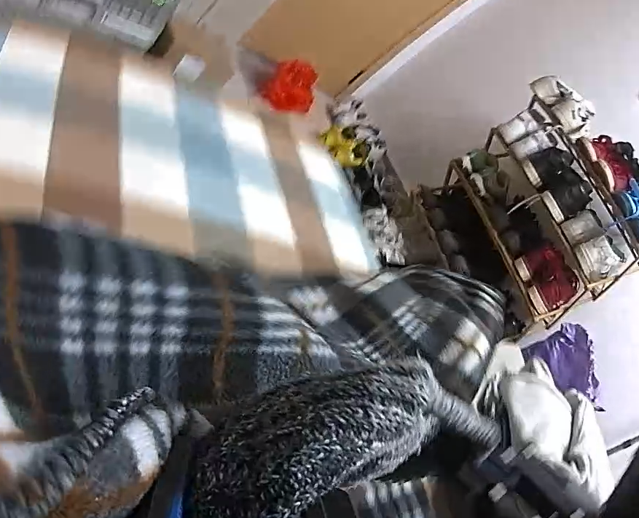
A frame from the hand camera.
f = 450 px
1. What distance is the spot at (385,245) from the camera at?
146.9 cm.
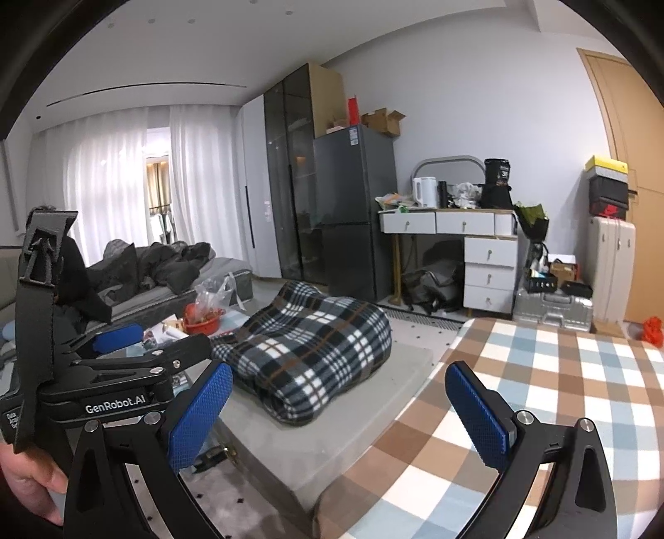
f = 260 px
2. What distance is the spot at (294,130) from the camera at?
192.8 cm.
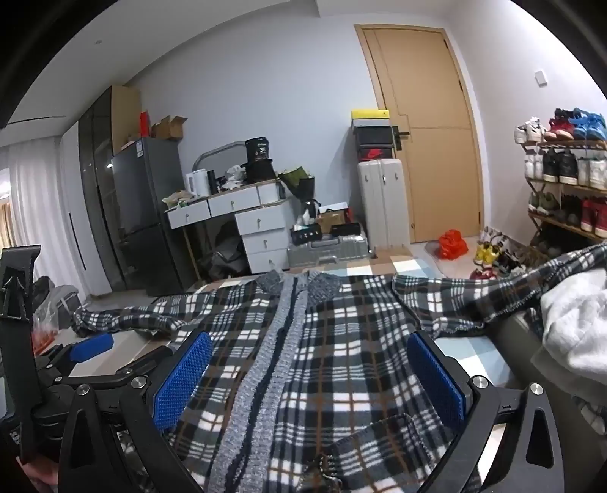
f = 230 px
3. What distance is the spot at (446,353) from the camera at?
25.7 cm.
